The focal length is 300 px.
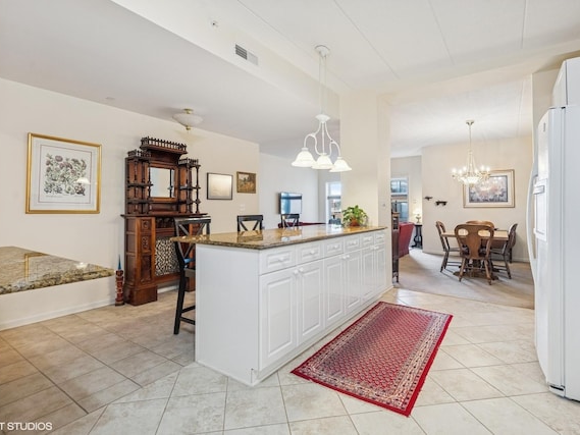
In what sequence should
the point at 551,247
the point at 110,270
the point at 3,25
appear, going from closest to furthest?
the point at 110,270
the point at 551,247
the point at 3,25

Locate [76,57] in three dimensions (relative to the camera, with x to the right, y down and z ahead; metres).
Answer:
(-1.83, -1.38, 2.62)

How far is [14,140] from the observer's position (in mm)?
3152

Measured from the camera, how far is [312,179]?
9.92 metres

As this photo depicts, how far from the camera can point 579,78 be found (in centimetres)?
244

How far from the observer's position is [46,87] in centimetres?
324

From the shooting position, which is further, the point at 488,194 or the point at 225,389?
the point at 488,194

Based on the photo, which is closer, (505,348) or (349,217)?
(505,348)

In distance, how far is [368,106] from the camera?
164 inches

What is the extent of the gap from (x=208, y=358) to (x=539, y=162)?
2729mm

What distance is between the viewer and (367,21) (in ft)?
8.80

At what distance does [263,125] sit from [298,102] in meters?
1.17

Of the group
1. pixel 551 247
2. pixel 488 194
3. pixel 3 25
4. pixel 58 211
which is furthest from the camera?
pixel 488 194

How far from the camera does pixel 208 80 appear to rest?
10.1ft

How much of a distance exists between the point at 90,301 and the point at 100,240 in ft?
2.41

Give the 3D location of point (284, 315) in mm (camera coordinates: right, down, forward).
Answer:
(-34, 699, 2145)

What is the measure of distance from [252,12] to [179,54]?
0.71m

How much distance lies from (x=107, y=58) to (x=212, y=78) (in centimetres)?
90

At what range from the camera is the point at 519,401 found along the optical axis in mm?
1771

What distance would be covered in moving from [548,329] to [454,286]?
8.92 ft

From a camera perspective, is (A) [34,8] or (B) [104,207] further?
(B) [104,207]

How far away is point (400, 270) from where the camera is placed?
18.7ft

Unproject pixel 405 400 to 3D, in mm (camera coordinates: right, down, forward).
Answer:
(690, 1097, 1783)
